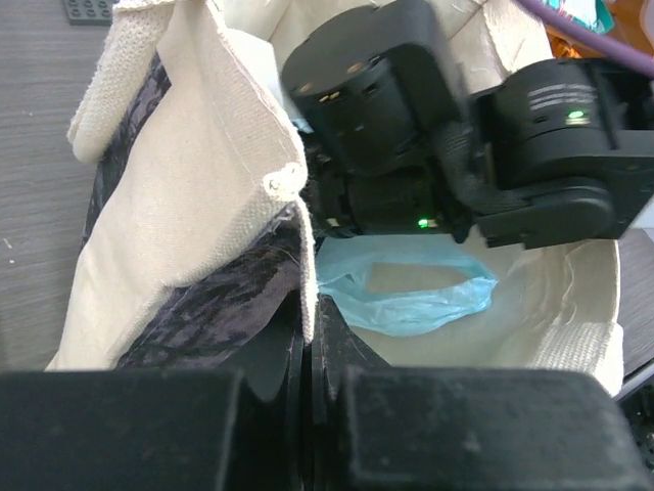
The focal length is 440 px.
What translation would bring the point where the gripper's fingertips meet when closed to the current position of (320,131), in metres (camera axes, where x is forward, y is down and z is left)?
(0.037, -0.067, -0.004)

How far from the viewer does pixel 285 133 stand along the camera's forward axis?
10.4 cm

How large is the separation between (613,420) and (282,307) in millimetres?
94

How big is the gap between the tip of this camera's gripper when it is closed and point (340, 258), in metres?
0.143

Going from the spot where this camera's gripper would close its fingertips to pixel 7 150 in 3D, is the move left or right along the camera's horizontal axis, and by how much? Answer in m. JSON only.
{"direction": "left", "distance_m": 0.290}

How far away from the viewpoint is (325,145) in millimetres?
194

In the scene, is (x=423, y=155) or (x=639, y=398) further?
(x=639, y=398)

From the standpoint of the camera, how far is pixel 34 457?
1.16 inches

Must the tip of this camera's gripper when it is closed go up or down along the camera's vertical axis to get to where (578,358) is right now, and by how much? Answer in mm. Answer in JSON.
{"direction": "down", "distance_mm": 38}

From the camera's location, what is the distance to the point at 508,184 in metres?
0.194

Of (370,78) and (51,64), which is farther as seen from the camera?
(51,64)

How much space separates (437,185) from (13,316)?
336 millimetres

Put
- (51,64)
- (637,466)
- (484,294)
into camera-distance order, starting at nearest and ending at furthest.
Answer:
(637,466) < (484,294) < (51,64)

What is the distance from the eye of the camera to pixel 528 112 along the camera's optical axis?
0.193 metres

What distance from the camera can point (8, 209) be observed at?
375mm

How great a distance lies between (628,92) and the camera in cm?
19.8

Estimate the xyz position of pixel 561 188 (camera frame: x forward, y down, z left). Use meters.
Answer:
(0.184, -0.023, -0.097)

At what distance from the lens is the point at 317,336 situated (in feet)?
0.331

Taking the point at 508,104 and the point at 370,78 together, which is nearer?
the point at 370,78

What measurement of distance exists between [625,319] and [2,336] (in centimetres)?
71.8

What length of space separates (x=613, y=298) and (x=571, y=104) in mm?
109

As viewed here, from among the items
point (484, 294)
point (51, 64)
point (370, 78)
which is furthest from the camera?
point (51, 64)

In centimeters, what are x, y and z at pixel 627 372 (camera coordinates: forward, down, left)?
(56.5, 16.1, -38.2)

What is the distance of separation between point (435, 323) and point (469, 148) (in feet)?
0.423

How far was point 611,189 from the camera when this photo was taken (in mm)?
187

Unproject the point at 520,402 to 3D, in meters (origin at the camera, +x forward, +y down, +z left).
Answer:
(0.033, 0.012, -0.014)
